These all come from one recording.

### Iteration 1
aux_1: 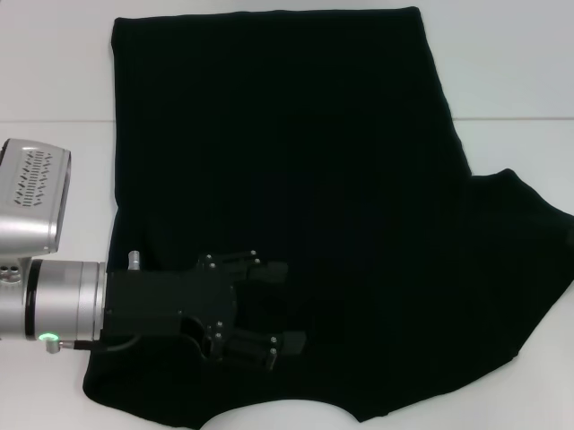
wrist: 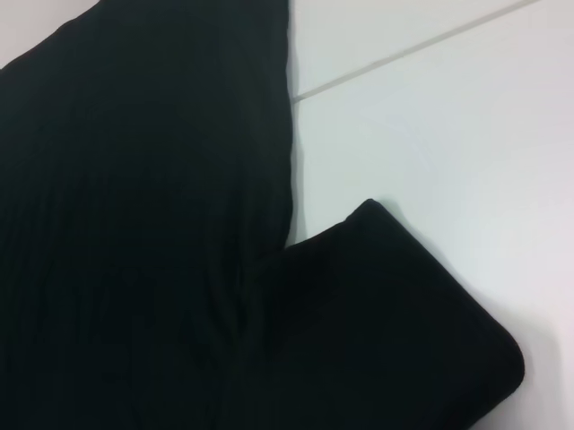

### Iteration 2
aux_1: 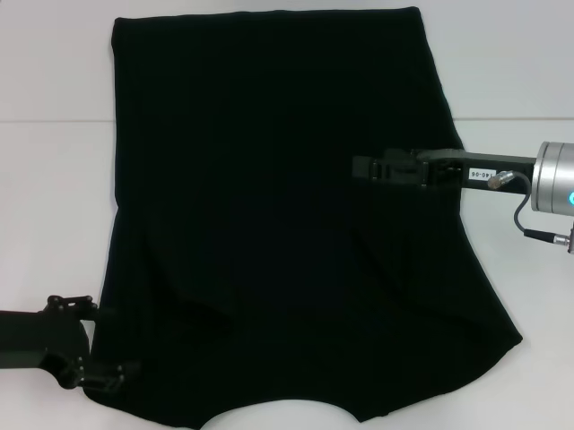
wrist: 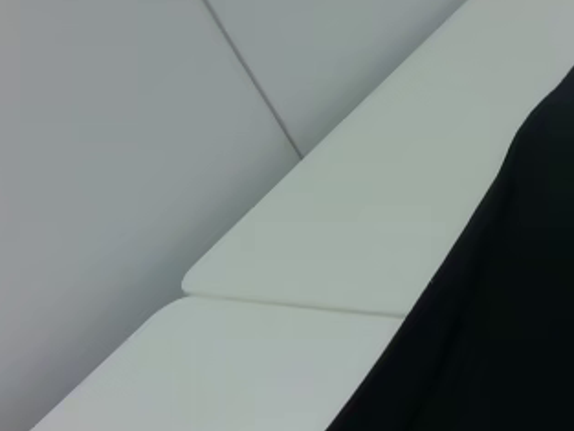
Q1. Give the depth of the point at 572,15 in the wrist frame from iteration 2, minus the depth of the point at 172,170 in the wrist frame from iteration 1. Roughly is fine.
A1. 45 centimeters

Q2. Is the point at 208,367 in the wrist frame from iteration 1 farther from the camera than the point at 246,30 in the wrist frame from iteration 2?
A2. No

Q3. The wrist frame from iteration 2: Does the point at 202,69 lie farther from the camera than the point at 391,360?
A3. Yes

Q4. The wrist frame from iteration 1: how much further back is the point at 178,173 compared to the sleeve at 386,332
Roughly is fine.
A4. 14 centimeters

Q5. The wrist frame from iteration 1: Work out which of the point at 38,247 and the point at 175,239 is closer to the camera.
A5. The point at 175,239

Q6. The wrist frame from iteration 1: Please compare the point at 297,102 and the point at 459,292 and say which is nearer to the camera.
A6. The point at 459,292

